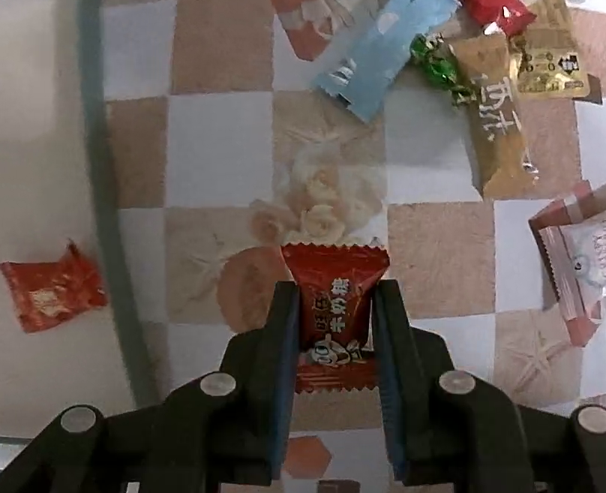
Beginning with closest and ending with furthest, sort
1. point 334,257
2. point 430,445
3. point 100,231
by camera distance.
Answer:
point 430,445 → point 334,257 → point 100,231

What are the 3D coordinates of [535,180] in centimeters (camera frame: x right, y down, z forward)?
(13.1, -3.4, 23.6)

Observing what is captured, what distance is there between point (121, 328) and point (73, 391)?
68 millimetres

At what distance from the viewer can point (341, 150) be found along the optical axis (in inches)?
9.57

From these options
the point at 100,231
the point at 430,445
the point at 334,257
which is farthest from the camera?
the point at 100,231

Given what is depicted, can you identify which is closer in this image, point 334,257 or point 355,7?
point 334,257

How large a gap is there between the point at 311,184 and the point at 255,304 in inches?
2.80

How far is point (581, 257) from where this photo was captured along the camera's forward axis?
0.737 ft

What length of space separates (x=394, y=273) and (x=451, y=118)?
0.301ft

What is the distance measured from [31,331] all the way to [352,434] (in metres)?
0.20

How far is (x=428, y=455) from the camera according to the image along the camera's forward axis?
2.70 inches

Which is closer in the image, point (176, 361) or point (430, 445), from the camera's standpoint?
point (430, 445)

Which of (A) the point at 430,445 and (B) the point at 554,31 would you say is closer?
(A) the point at 430,445

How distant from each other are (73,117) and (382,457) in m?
0.27

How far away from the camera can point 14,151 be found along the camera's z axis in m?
0.24

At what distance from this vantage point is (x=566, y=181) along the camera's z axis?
238mm

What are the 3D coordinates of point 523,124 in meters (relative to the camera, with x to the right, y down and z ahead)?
(0.127, -0.068, 0.238)

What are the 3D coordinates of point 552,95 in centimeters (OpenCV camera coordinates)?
(14.9, -8.6, 23.6)

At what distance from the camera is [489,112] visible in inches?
8.95

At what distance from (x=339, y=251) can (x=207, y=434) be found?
0.202 feet

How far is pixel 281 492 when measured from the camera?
0.814 ft

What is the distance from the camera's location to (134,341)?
0.23 metres

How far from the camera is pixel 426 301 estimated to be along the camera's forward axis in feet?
0.80
